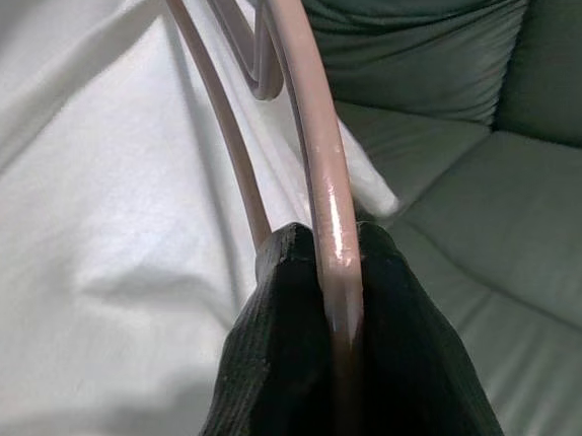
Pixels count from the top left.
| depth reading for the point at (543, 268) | 485 mm. |
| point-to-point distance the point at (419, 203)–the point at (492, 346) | 252 mm. |
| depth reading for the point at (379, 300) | 63 mm. |
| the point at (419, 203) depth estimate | 625 mm. |
